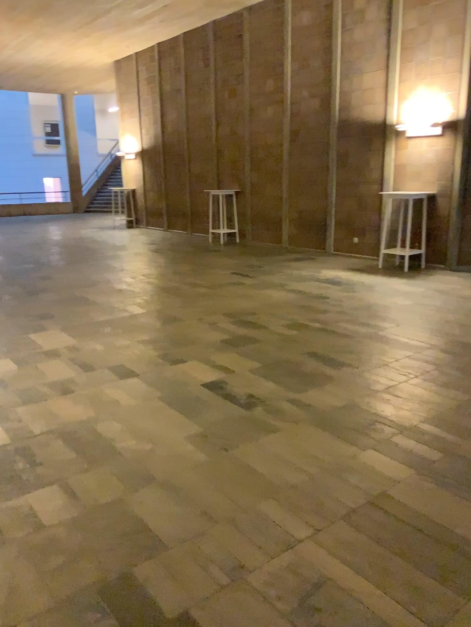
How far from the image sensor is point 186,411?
337 centimetres

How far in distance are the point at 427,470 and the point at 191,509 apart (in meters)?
1.23

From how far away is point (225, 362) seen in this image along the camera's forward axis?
420 cm

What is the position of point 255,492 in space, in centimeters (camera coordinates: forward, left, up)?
(251, -10, -90)

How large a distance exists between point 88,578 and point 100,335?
9.97 feet

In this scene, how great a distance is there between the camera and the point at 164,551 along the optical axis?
6.95 feet

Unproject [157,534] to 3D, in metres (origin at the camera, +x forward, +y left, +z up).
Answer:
(2.22, 0.33, -0.97)

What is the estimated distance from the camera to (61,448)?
9.60 feet

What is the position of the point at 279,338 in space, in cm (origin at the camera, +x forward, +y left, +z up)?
(476, -41, -29)

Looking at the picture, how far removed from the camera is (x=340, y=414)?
3.32m

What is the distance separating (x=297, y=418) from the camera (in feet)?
10.7

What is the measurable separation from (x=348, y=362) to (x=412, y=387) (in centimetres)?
60

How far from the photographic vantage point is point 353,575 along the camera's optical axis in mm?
1988

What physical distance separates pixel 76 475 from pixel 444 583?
1.75 meters

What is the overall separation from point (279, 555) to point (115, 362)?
2.48 m

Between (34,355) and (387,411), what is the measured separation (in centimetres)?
287

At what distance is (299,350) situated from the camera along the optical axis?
4461 mm

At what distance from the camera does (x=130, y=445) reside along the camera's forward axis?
294 cm
